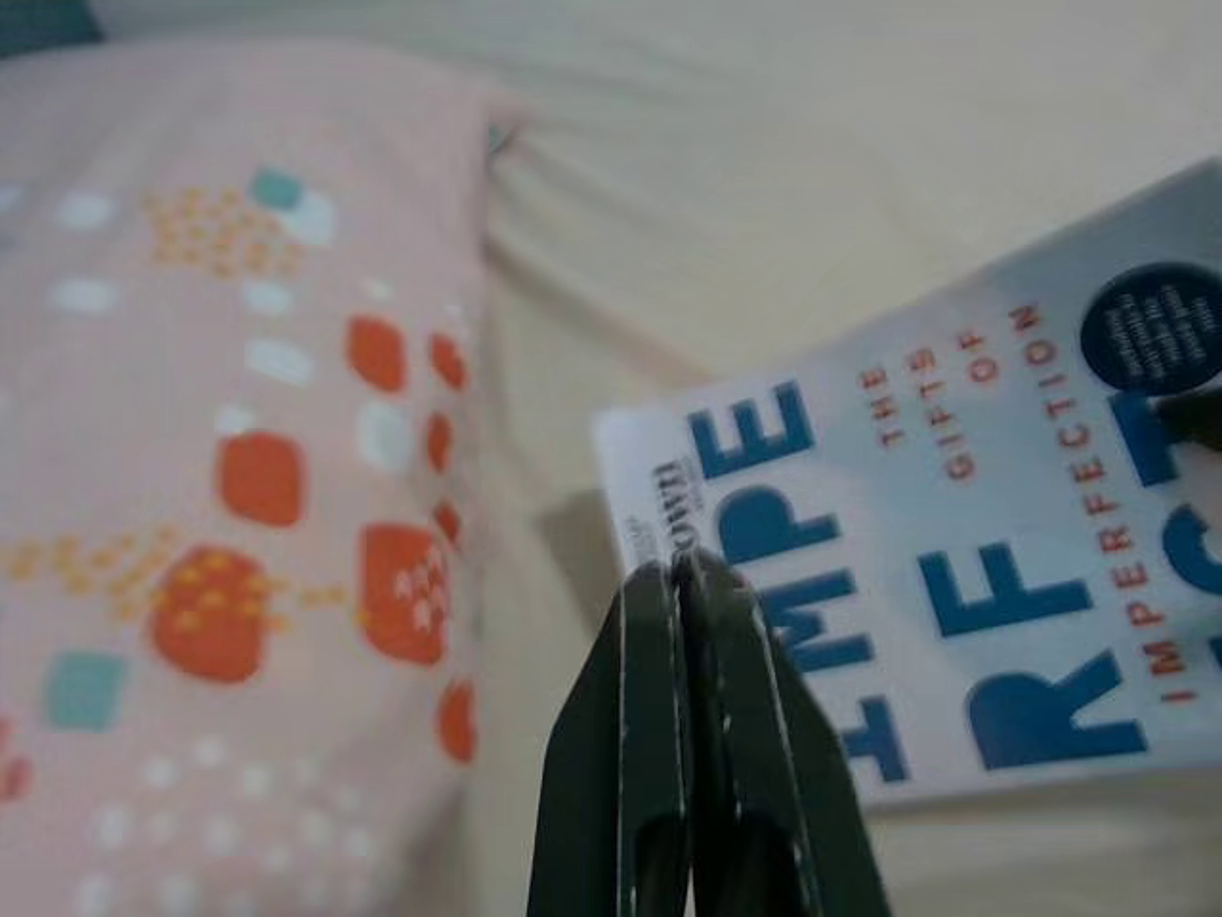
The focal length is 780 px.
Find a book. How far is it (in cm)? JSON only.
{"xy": [957, 505], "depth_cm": 23.1}
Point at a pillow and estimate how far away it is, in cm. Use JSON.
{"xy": [243, 220], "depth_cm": 29.7}
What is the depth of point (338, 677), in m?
0.21
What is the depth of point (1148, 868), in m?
0.24
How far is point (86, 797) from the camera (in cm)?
16.5
